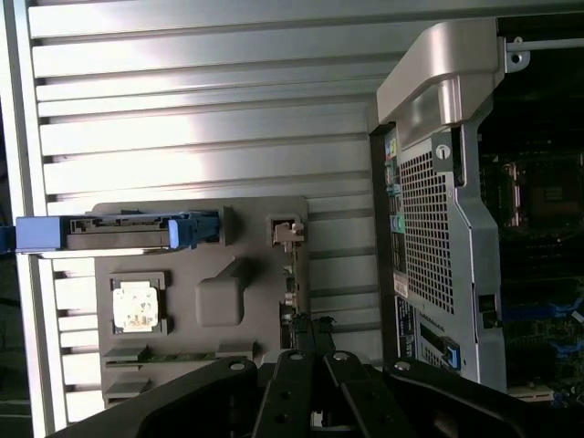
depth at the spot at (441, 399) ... 9.0 centimeters
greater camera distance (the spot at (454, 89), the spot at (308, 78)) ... the spot at (308, 78)
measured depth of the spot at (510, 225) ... 35.5 centimeters
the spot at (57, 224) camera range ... 20.9 centimeters
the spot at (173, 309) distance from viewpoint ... 36.4 centimeters
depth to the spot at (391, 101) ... 28.1 centimeters
